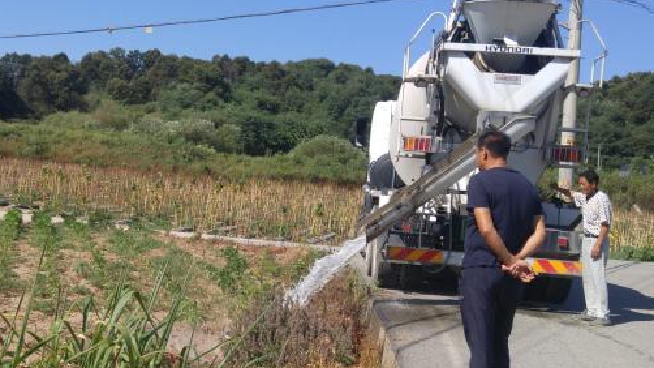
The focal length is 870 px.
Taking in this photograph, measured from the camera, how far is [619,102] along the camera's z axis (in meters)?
55.8

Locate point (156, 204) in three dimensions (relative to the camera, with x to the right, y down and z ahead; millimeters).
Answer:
(-4236, 505, 21408)

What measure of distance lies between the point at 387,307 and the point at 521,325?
1.46 m

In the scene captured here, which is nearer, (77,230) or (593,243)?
(593,243)

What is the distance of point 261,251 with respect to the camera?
16.5m

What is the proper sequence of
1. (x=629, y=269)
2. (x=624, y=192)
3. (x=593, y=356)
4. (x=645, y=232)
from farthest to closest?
(x=624, y=192) > (x=645, y=232) > (x=629, y=269) > (x=593, y=356)

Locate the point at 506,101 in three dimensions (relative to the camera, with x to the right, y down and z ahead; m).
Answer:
(1.96, -0.91, 9.90)

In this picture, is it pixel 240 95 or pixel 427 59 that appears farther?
pixel 240 95

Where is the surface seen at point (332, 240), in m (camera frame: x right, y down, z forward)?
(0.12, 1.26, 19.43)

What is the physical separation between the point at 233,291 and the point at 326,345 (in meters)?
3.84

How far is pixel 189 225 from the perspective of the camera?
64.1ft

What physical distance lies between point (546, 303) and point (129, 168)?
24.9 meters

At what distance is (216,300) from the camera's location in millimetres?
11473

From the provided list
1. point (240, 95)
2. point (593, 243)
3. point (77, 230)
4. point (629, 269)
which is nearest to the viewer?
point (593, 243)

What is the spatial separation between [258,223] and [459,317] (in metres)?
10.8

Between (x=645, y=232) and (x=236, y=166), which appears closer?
(x=645, y=232)

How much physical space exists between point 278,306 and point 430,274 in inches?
167

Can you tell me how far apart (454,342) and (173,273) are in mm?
5424

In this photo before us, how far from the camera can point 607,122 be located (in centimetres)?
5093

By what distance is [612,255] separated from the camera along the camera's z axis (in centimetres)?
2234

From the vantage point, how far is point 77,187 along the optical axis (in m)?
23.3

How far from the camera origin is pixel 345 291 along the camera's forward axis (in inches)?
404

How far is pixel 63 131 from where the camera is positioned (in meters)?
44.8
